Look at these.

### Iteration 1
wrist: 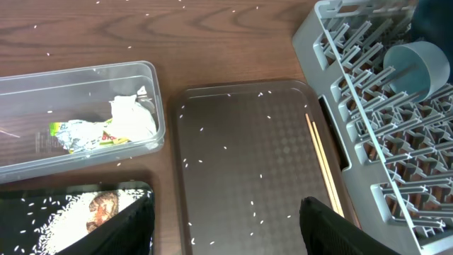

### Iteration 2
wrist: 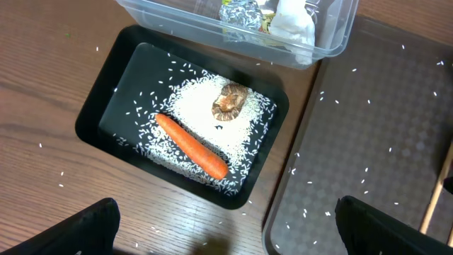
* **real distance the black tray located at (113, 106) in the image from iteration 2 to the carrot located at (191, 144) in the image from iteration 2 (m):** 0.144
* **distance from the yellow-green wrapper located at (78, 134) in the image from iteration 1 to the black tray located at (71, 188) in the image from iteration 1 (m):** 0.090
